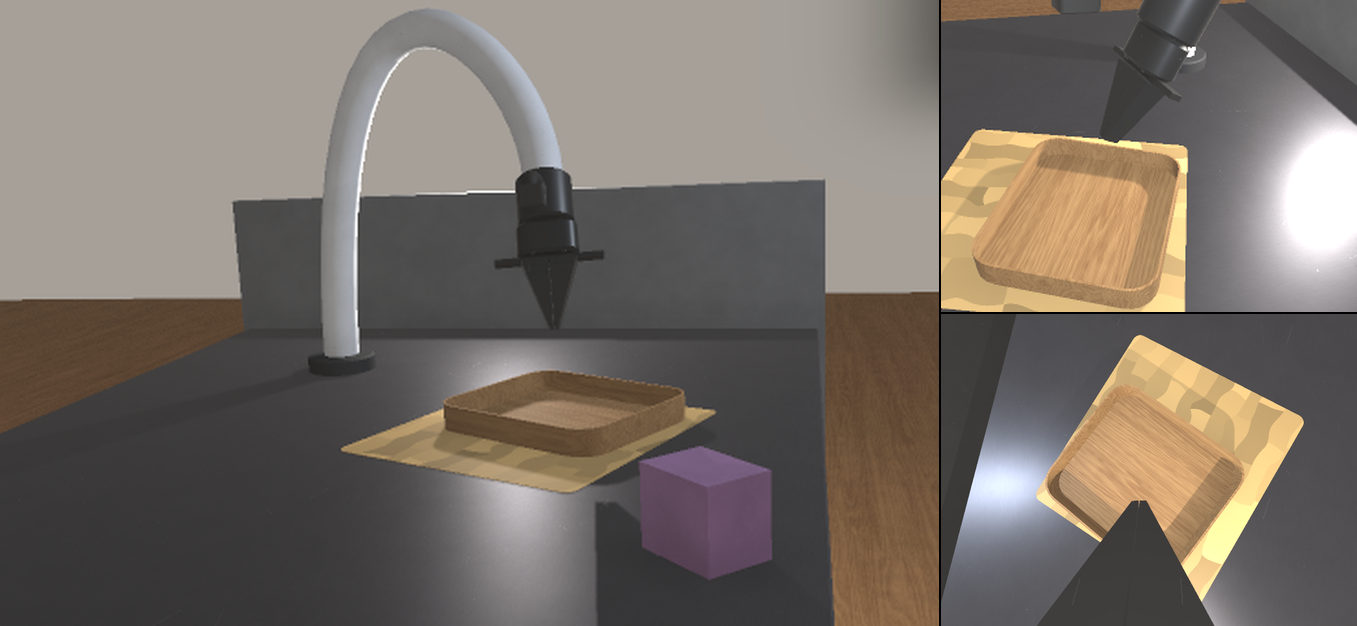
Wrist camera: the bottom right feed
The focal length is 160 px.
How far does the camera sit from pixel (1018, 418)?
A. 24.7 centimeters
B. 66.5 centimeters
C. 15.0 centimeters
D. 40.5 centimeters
A. 24.7 centimeters

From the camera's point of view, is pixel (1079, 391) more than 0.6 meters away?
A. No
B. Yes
A. No

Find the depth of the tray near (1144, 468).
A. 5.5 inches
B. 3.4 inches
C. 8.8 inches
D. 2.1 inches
C. 8.8 inches

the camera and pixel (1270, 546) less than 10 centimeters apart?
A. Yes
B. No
B. No

